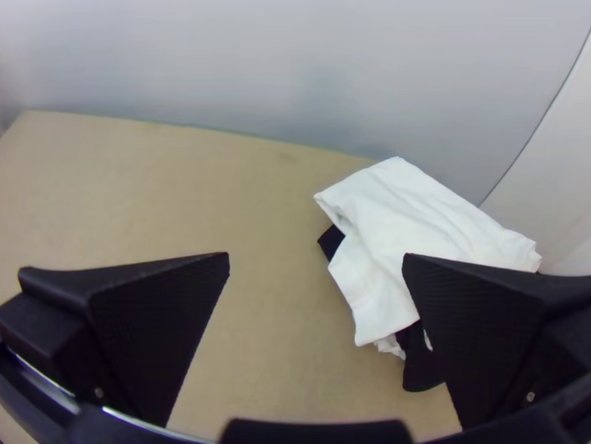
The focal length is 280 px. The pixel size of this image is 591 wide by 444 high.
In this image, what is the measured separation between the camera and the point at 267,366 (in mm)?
317

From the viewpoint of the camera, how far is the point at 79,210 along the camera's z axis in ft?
1.292

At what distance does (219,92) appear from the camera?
52.8 centimetres

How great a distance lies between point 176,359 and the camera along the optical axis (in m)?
0.072

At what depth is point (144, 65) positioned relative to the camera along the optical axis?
47.3 cm

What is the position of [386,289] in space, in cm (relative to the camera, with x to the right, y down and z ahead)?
(10.7, 8.3, 32.2)

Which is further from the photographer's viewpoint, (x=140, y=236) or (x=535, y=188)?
(x=535, y=188)

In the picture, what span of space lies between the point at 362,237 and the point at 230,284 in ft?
0.612

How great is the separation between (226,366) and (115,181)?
37.1 cm

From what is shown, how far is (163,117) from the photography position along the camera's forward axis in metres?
0.581

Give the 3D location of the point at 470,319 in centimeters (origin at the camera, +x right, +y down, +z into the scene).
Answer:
(4.5, 2.8, 6.2)

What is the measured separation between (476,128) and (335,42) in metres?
0.387

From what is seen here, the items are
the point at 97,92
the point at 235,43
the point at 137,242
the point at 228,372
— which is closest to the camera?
the point at 228,372

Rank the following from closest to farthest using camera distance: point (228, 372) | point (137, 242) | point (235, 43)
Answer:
point (228, 372) → point (137, 242) → point (235, 43)

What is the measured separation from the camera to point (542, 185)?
54.5 cm

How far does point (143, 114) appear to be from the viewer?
0.575 metres

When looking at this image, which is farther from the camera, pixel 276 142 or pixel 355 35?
pixel 276 142

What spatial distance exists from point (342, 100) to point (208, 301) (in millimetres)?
524

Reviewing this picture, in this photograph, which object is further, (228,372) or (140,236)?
(140,236)

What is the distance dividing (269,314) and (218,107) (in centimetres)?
43.6

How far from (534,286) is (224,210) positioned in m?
0.430

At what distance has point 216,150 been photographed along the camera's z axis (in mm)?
512

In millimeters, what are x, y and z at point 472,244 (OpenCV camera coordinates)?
(217, 34, 300)
